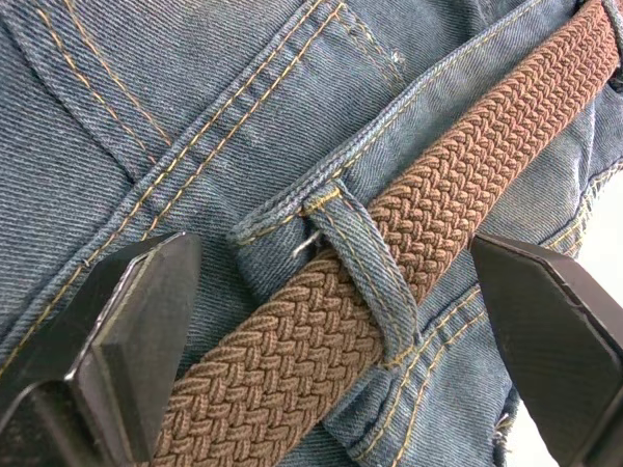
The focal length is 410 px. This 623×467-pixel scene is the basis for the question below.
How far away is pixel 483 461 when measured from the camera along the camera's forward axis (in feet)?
0.397

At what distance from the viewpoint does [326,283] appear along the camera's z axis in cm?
9.0

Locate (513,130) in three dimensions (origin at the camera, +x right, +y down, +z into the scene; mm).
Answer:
(57, -29, 114)

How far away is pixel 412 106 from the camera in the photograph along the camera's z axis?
0.119 m

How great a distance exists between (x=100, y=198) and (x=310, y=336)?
56 millimetres

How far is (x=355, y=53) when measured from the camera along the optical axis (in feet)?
0.410

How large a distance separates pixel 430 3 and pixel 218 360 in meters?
0.136

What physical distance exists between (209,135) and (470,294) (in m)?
0.089

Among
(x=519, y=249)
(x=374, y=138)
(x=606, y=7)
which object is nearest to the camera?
(x=519, y=249)

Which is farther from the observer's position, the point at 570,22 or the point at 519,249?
the point at 570,22

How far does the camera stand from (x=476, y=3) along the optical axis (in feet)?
0.462

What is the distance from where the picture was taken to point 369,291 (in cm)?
8.8

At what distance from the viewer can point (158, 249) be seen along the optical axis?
0.246ft

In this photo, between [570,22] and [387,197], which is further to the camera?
[570,22]

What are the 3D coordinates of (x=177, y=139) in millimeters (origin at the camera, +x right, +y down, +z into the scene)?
(-33, -23, 100)

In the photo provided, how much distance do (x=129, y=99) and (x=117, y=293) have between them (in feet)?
0.172

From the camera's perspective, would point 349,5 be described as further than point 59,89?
Yes

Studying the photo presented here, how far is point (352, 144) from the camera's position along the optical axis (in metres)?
0.104

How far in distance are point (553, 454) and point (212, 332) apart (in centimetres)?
7.2

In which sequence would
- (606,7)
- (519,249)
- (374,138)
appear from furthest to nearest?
(606,7)
(374,138)
(519,249)

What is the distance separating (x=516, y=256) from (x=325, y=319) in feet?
0.136

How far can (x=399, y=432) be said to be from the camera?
0.340 ft

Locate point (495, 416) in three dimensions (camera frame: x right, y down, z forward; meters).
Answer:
(0.057, 0.057, 0.125)
